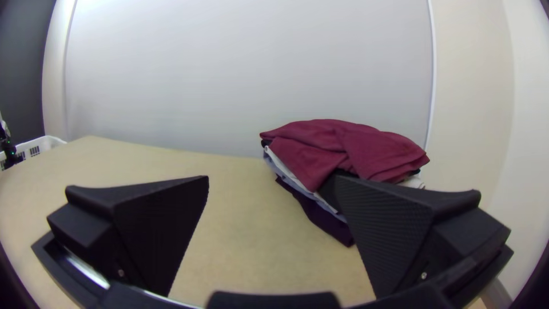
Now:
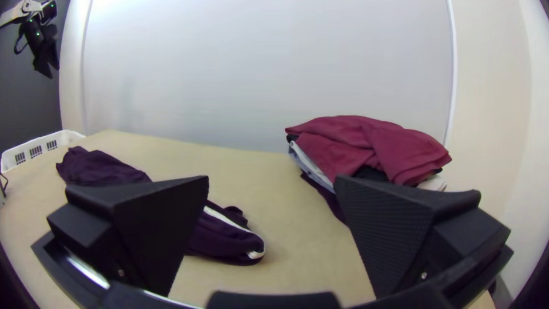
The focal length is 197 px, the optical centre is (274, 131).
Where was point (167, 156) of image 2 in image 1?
[144, 162]
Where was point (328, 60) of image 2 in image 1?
[304, 65]
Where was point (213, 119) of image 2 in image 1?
[190, 125]
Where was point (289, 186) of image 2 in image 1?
[264, 191]
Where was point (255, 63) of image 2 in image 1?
[231, 69]
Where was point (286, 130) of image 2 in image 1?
[261, 135]
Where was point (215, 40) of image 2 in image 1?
[193, 45]
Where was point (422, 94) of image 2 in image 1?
[400, 96]
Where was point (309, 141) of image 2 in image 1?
[282, 146]
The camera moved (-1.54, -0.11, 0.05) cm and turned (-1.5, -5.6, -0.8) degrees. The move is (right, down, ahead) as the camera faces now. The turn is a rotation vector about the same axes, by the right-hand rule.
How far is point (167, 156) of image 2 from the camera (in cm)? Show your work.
In image 1: (144, 162)
Lens distortion: too large to triangulate
Depth by eye ≈ 49.5 cm
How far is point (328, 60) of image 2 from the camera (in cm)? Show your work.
In image 1: (304, 65)
Lens distortion: small
Without the rotation = (304, 65) rotated by (1.5, 5.6, 0.8) degrees = (325, 58)
Parallax in x = 325 − 328 = -3 px, too small to triangulate
Depth by eye ≈ 56.1 cm
